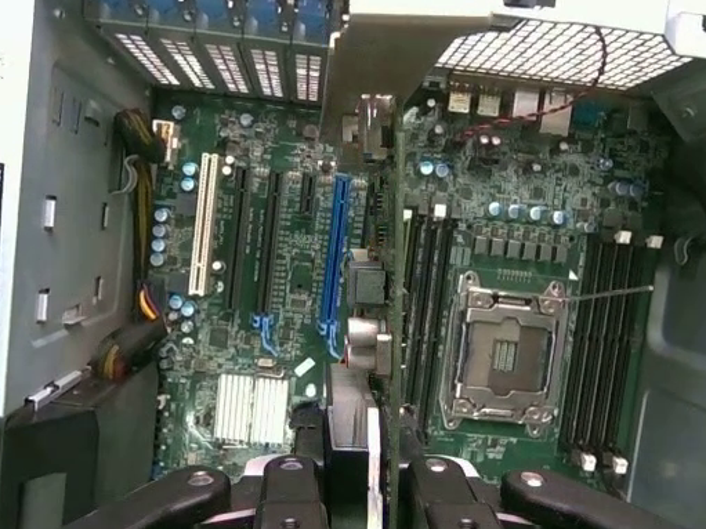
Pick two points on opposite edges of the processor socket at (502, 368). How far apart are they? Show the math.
Real span ≈ 8.3 cm
Endpoints: (496, 420), (511, 291)
Span in pixels = √((511 - 496)² + (420 - 291)²) = 130 px
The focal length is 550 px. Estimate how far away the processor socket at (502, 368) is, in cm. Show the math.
Distance from the camera = focal length × real span / span in pixels = 550 × 8.3 / 130 = 35.1 cm
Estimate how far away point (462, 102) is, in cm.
32.4
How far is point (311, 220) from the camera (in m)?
0.341
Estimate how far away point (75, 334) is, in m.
0.259
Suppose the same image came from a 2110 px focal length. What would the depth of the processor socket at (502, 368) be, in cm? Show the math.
Distance from the camera = focal length × real span / span in pixels = 2110 × 8.3 / 130 = 134.7 cm
